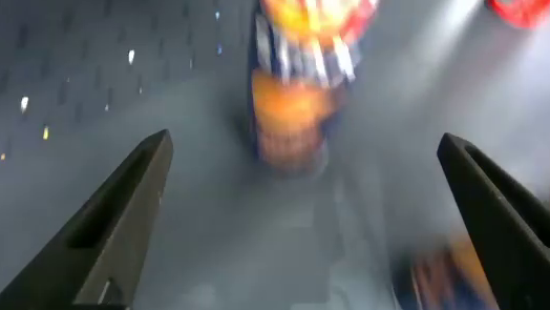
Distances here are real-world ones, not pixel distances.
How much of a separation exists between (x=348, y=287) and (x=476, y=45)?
0.924 ft

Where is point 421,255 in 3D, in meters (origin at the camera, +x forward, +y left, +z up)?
(0.233, -0.102, -0.070)

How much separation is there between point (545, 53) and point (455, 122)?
0.498 ft

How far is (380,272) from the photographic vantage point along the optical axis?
226 mm

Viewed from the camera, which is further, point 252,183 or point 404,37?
point 404,37

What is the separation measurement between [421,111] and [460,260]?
0.128 metres

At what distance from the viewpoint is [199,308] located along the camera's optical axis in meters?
0.212

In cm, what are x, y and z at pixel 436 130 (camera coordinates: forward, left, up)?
(28.7, -13.8, 2.0)

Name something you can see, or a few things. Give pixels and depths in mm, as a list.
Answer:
- pegboard (73, 49): 245 mm

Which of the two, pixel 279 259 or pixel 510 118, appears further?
pixel 510 118

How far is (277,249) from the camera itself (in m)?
0.232

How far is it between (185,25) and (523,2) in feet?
1.110

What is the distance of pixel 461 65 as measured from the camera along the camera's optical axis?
329 mm

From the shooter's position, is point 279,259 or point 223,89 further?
point 223,89

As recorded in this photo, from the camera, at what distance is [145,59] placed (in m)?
0.283

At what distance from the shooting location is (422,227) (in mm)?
244

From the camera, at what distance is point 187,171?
0.846 ft

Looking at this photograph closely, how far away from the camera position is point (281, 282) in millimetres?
221
